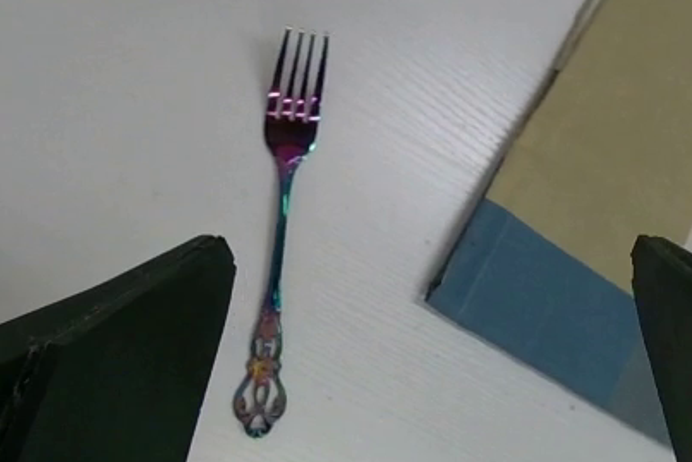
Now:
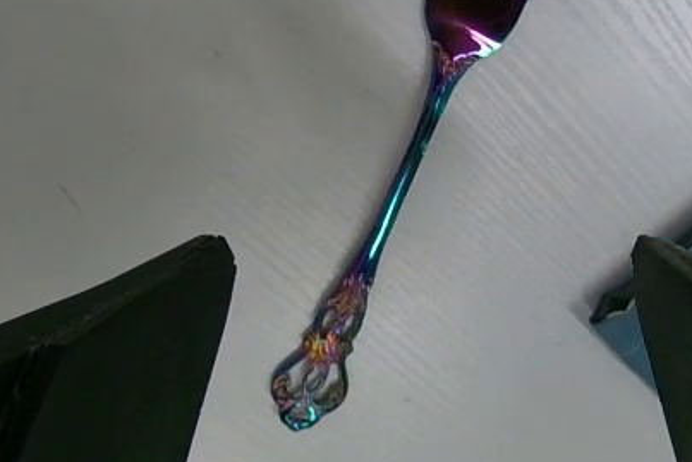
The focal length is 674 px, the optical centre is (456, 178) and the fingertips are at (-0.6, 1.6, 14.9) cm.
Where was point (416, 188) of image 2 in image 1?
[288, 243]
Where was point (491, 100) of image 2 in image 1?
[319, 180]
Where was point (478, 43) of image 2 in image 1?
[299, 151]
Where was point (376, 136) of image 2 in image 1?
[256, 218]
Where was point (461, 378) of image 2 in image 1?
[358, 371]
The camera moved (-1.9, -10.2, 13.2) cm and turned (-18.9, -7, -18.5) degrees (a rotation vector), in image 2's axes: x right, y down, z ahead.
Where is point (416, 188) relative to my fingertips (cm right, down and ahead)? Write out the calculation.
Same point in image 1: (288, 243)
Lens distortion: small
Corrected for the turn = (288, 243) rotated by (18.9, 7, 18.5) degrees = (393, -23)
Parallax in y = -23 - 188 = -211 px
Pixels from centre = -23 - 178 = -201 px
Depth = (focal length * move down - pixels from centre * move ahead) / parallax = (674 * (-10.2) - (-201) * 13.2) / (-211) = (-6874.8 - (-2653.2)) / (-211) = -4221.6 / (-211) = 20.0 cm
Right of the camera = (x - centre x) * depth / focal length = (416 - 456) * 20.0 / 674 = -1.2 cm
Down from the camera = (y - centre y) * depth / focal length = (188 - 178) * 20.0 / 674 = 0.3 cm
From the fingertips = (right, down, depth) - fingertips = (-1.2, 0.3, 20.0) - (-0.6, 1.6, 14.9) = (-0.6, -1.3, 5.1) cm
Would the fingertips close on that exact spot? no
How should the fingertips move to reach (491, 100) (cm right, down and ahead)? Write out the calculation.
Same point in image 1: (319, 180)
Lens distortion: small
Corrected for the turn = (319, 180) rotated by (18.9, 7, 18.5) degrees = (440, -78)
Parallax in y = -78 - 100 = -178 px
Pixels from centre = -78 - 178 = -256 px
Depth = (focal length * move down - pixels from centre * move ahead) / parallax = (674 * (-10.2) - (-256) * 13.2) / (-178) = (-6874.8 - (-3379.2)) / (-178) = -3495.6 / (-178) = 19.6 cm
Right of the camera = (x - centre x) * depth / focal length = (491 - 456) * 19.6 / 674 = 1.0 cm
Down from the camera = (y - centre y) * depth / focal length = (100 - 178) * 19.6 / 674 = -2.3 cm
From the fingertips = (right, down, depth) - fingertips = (1.0, -2.3, 19.6) - (-0.6, 1.6, 14.9) = (1.6, -3.9, 4.7) cm
Would the fingertips close on that exact spot? no
